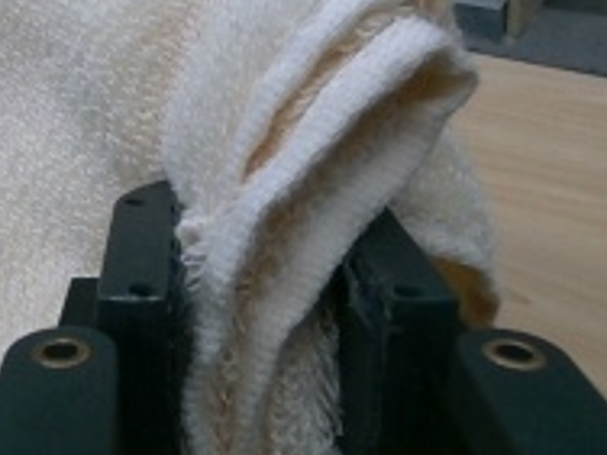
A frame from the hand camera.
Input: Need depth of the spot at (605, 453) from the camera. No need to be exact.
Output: The picture puts the spot at (605, 453) at a depth of 6 centimeters.
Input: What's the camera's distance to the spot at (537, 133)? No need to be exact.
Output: The spot at (537, 133) sits 44 centimeters from the camera.
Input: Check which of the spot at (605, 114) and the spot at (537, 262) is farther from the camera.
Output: Of the pair the spot at (605, 114) and the spot at (537, 262), the one farther out is the spot at (605, 114).
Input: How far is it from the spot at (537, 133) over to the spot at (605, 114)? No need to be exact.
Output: The estimated distance from the spot at (605, 114) to the spot at (537, 133) is 4 centimeters.
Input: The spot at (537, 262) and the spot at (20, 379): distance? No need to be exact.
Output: Between the spot at (537, 262) and the spot at (20, 379), the distance is 34 centimeters.
